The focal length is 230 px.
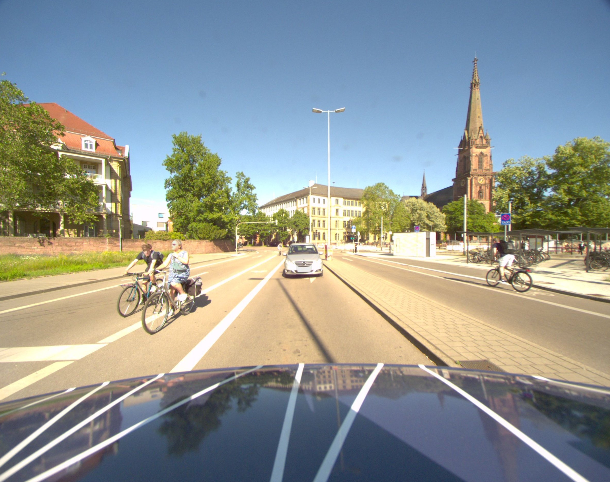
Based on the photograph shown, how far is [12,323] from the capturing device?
17.4 ft

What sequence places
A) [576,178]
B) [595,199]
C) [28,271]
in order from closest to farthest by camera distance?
[28,271] < [595,199] < [576,178]

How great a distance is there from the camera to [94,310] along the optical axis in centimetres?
631

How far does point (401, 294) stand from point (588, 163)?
57.4 metres

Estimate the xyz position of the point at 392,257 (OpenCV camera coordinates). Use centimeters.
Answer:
(966, 183, 2578)

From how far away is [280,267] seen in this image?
1628 cm

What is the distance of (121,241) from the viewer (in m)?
27.8

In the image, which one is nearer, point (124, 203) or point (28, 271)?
point (28, 271)

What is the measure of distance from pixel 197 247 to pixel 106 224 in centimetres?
1330

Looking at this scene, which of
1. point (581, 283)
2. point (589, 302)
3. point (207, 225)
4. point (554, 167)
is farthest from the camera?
point (554, 167)

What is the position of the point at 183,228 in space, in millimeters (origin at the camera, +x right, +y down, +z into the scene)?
(-32878, -3334, 62515)

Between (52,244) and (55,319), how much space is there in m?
27.4

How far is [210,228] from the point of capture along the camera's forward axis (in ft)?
128

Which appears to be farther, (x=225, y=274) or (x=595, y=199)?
(x=595, y=199)

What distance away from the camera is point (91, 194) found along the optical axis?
2870 centimetres

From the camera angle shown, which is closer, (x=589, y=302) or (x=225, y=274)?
(x=589, y=302)

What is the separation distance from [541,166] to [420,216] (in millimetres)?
28664

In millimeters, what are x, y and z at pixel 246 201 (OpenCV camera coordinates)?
(-10755, -7200, 43276)

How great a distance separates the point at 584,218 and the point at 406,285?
5362cm

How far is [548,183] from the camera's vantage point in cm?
4434

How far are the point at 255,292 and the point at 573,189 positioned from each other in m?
62.6

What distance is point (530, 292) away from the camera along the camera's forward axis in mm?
6879

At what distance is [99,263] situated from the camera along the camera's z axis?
16.2 metres
